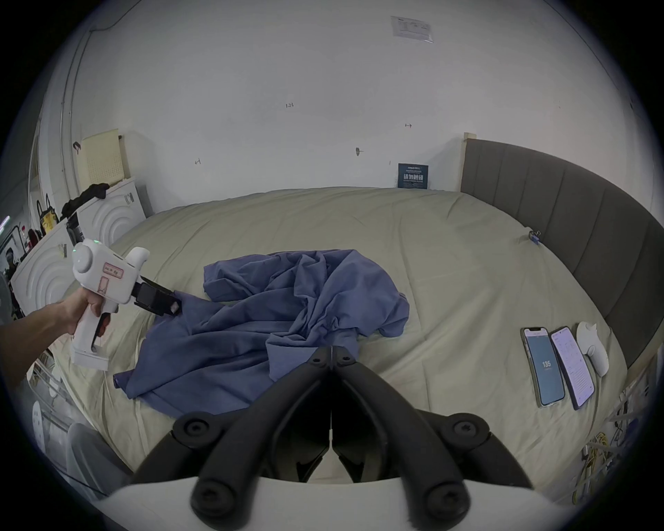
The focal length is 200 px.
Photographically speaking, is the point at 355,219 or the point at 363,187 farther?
the point at 363,187

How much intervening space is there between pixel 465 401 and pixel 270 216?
67.6cm

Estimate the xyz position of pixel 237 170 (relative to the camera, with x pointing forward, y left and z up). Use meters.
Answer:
(0.985, 0.561, 0.560)

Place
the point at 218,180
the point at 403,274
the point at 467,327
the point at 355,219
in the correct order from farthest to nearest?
the point at 218,180
the point at 355,219
the point at 403,274
the point at 467,327

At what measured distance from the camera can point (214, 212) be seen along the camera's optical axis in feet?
2.474

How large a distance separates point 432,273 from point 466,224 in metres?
0.293

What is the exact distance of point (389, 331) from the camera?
0.247 m

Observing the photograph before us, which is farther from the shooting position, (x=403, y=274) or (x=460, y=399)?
(x=403, y=274)

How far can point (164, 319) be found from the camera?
0.263 meters

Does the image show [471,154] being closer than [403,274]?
No

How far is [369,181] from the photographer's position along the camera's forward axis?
1.006 meters

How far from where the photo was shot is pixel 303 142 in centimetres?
89.8

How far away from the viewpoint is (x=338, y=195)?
779 mm

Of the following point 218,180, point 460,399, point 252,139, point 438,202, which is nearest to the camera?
point 460,399

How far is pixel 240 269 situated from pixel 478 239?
0.562m

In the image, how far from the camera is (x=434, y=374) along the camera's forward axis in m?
0.199

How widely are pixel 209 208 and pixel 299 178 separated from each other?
50.8 cm

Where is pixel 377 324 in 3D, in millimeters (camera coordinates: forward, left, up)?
(232, -56, -73)

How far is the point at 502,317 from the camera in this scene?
24.2cm

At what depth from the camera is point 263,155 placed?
36.88 inches

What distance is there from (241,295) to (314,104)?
98.4 centimetres

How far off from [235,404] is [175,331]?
0.169 metres

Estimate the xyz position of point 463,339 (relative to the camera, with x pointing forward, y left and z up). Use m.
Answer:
(0.229, -0.188, -0.107)
